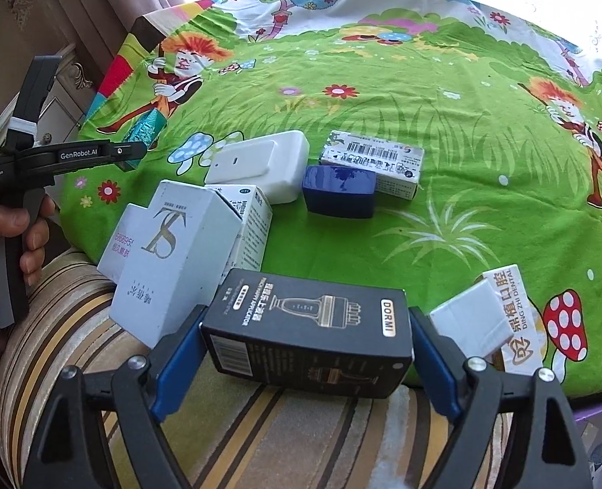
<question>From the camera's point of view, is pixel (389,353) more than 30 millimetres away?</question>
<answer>yep</answer>
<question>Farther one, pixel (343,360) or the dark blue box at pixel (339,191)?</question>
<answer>the dark blue box at pixel (339,191)</answer>
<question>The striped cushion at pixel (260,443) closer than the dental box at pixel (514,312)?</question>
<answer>yep</answer>
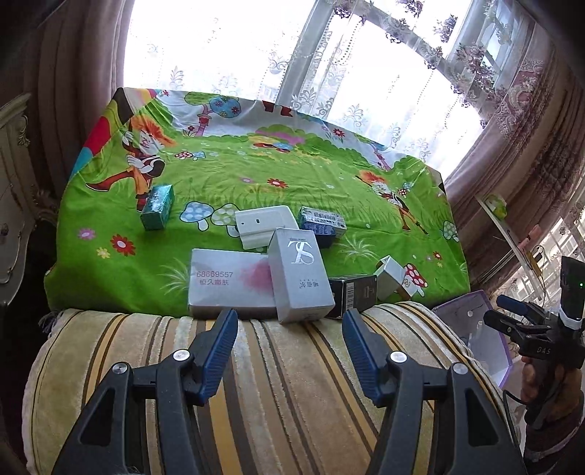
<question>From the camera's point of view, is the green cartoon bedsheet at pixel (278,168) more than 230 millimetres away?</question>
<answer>yep</answer>
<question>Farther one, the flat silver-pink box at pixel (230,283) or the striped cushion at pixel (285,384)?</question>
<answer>the flat silver-pink box</answer>
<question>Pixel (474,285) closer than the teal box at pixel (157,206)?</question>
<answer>nope</answer>
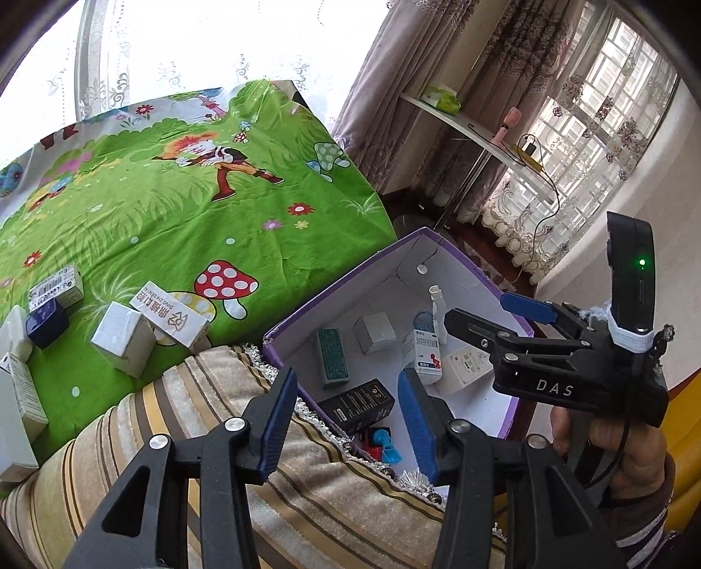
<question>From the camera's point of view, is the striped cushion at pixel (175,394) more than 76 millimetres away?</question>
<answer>yep</answer>
